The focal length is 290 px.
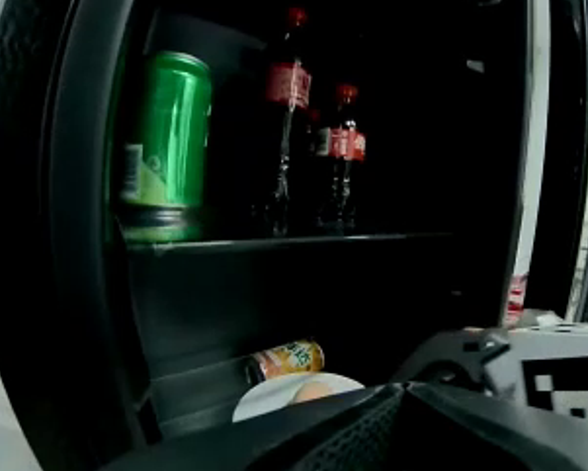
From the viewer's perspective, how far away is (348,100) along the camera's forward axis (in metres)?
0.326

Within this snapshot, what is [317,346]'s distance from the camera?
480mm

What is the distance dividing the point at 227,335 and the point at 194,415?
0.403 ft

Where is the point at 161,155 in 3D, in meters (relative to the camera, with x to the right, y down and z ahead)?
(-0.095, -0.055, 0.212)

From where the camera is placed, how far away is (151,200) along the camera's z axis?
0.698 ft

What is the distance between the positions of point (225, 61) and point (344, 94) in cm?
14.9

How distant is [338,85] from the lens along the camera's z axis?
328 millimetres

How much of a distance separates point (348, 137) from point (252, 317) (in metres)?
0.299

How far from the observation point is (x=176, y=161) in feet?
0.715

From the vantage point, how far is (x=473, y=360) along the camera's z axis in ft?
0.521

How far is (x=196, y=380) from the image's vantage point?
16.54 inches

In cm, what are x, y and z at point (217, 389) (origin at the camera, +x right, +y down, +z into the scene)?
(-12.1, 21.9, 42.0)

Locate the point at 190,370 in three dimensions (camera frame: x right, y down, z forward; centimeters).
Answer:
(-15.8, 19.0, 42.4)

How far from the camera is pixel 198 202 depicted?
23.9 centimetres

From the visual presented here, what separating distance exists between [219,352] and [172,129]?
0.336m

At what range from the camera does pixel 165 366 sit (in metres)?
0.409
